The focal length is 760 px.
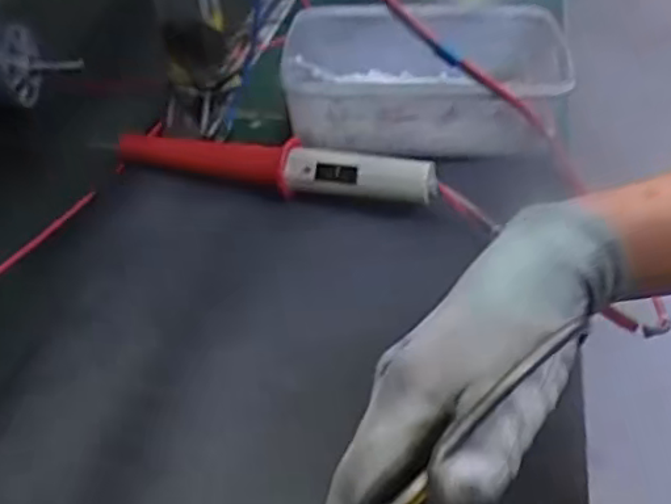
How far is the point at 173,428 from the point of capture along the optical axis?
0.418m

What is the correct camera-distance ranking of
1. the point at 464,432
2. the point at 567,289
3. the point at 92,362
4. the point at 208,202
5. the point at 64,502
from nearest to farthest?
the point at 464,432, the point at 567,289, the point at 64,502, the point at 92,362, the point at 208,202

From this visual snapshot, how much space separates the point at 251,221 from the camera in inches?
21.73

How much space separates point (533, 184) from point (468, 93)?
0.096 m

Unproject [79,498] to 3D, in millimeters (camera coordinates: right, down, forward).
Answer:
(-130, 125, 386)

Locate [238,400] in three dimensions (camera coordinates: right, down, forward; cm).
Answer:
(-5.5, 8.4, 42.8)

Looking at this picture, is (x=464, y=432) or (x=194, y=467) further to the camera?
(x=194, y=467)

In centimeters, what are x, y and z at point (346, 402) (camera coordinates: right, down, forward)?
(0.6, 8.5, 43.0)

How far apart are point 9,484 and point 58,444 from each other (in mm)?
31

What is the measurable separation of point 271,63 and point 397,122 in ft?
0.874

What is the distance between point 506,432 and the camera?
259mm

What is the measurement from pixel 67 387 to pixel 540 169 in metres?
0.372

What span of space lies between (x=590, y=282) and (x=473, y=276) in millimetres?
44

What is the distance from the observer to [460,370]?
0.273m

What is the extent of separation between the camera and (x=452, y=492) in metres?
0.238

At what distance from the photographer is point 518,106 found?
0.555 meters

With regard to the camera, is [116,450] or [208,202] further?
[208,202]

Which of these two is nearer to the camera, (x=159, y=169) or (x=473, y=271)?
(x=473, y=271)

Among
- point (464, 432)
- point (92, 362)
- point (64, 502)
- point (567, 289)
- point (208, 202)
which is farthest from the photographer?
point (208, 202)

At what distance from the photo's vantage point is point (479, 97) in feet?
1.814

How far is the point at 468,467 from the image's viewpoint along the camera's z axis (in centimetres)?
24.8

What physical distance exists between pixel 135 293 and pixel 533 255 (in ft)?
0.973

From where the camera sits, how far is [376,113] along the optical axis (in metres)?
0.582
